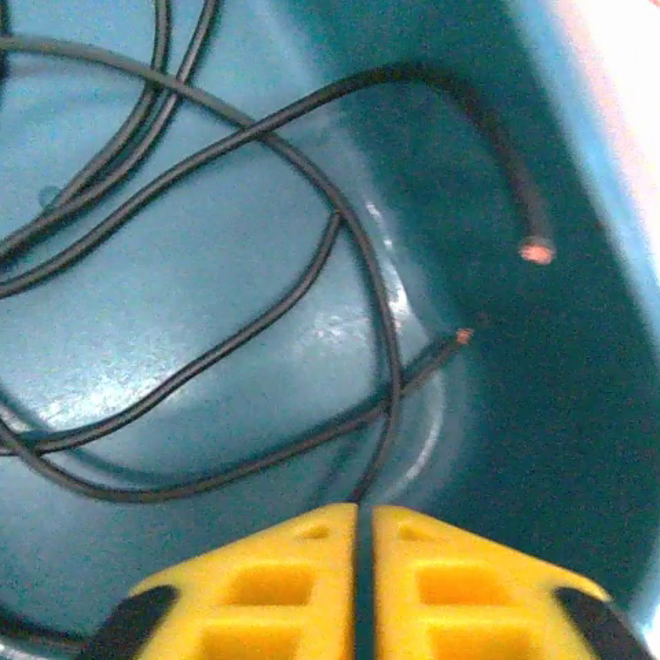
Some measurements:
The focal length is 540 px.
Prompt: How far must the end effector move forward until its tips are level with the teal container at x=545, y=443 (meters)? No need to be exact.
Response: About 0.02 m.

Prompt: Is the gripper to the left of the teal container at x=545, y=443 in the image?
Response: yep

